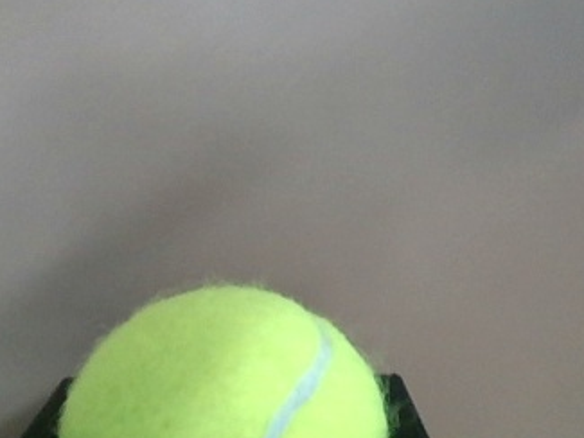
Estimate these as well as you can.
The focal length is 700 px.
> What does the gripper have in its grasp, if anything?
A tennis ball
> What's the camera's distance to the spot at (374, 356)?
34.2 centimeters.
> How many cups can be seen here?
There are no cups in view.
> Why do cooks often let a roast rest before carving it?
Resting helps the meat keep more of its juices when it is cut.
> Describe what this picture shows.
A fuzzy yellow-green ball with a pale curved seam sits between dark gripper fingers at the bottom of the view, in front of a blurry, plain grey-brown background.
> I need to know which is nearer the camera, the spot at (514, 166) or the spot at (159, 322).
The spot at (159, 322).
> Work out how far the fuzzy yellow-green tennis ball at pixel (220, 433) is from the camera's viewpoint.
13.3 centimeters.
